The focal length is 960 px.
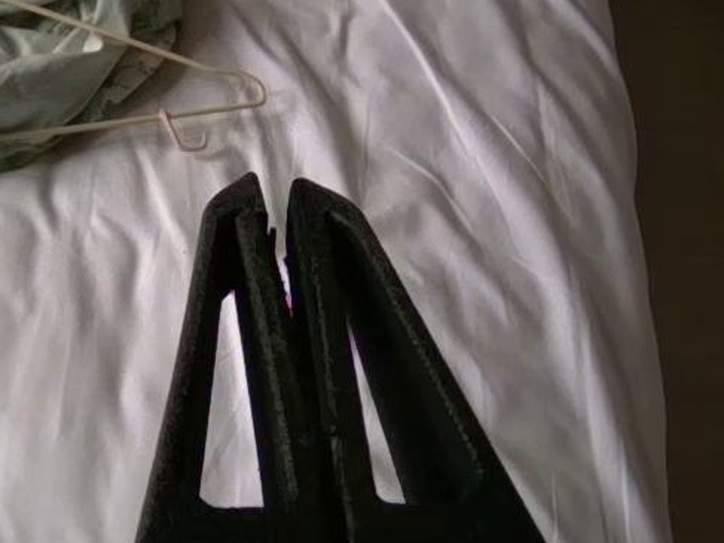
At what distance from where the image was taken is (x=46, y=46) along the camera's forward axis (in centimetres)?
60.7

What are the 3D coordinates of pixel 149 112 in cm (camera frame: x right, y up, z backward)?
(-14.4, 10.7, -63.1)

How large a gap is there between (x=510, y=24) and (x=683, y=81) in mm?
937

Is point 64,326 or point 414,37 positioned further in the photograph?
point 414,37

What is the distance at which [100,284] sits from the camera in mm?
566

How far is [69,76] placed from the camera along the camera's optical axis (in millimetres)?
589

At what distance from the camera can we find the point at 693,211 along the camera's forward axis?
1.432 metres

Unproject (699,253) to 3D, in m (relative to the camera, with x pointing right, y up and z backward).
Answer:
(0.452, 0.026, -1.399)

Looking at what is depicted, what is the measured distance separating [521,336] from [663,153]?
0.968 meters

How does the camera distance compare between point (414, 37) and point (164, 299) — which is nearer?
point (164, 299)

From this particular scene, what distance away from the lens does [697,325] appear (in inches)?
52.92

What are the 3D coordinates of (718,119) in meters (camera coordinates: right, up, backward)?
(0.521, 0.228, -1.521)

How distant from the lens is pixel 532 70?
686mm

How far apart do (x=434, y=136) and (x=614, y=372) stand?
0.186 metres

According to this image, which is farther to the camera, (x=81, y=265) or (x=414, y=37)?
(x=414, y=37)

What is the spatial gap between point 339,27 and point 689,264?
85.4 cm

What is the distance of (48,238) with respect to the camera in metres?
0.577

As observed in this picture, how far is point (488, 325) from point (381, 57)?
0.209m

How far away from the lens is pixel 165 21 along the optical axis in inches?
25.48

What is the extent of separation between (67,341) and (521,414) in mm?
263

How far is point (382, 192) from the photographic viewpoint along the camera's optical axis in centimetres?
61.9
